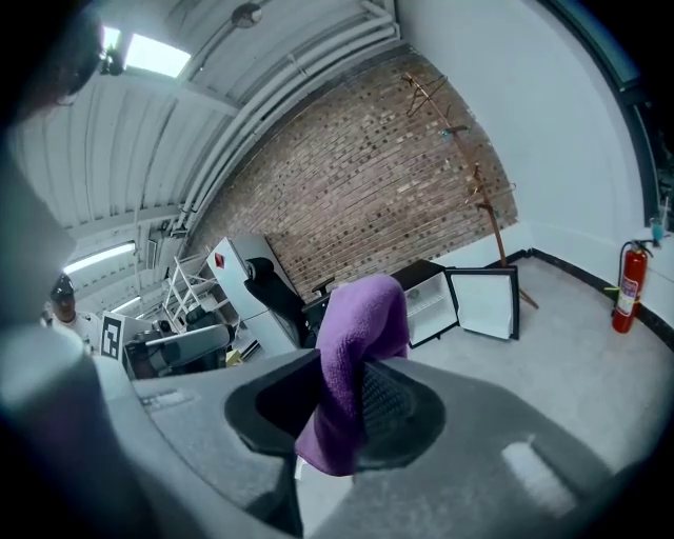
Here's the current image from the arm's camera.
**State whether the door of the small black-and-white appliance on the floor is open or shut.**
Open

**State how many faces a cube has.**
A cube has six faces.

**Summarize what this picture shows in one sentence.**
A wide-angle gripper camera view shows a purple cloth held in dark gripper fingers inside a room with a brick wall.

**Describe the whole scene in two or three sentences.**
A gripper holds a purple cloth in the foreground of a room with a brick-patterned wall and a white ceiling with pipes and bright lights. Behind it are a dark office chair, a tall pale cabinet or fridge, a small open fridge and a wooden coat stand. A red fire extinguisher stands on the right by the white wall.

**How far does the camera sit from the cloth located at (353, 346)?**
9 cm

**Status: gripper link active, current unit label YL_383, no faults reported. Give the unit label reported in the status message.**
YL_383

